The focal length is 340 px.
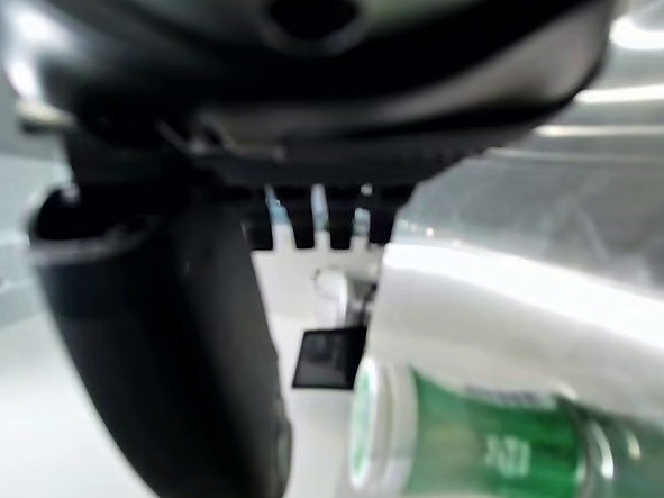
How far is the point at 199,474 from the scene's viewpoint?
0.07 metres

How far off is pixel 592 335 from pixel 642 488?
7.4cm

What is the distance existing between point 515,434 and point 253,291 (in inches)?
4.65

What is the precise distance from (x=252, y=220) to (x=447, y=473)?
119 millimetres

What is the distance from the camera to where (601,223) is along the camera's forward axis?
184mm

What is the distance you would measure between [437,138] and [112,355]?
6.4cm

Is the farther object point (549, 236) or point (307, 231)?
point (549, 236)

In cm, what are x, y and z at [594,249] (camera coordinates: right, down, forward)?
(14.3, 0.0, 18.4)

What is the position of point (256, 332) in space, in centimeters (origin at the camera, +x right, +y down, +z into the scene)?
(-1.9, 2.1, 8.3)

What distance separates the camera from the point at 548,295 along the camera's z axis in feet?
0.69

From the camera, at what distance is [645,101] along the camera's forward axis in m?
0.17

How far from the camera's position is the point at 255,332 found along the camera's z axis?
8.3cm

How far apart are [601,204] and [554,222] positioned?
0.111 feet

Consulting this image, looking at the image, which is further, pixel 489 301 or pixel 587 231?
pixel 489 301

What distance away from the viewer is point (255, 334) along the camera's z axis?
0.08 m

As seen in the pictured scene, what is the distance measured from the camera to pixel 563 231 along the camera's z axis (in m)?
0.21

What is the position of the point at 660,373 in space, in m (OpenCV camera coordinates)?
(0.131, 0.050, 0.133)

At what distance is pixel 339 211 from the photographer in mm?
116

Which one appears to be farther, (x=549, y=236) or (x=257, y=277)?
(x=549, y=236)

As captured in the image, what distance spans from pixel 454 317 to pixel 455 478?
0.24 m

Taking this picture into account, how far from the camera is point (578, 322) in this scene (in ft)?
0.60

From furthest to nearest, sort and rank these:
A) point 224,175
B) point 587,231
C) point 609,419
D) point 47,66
point 587,231 > point 609,419 > point 224,175 > point 47,66

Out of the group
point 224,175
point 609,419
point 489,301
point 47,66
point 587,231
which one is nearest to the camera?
point 47,66
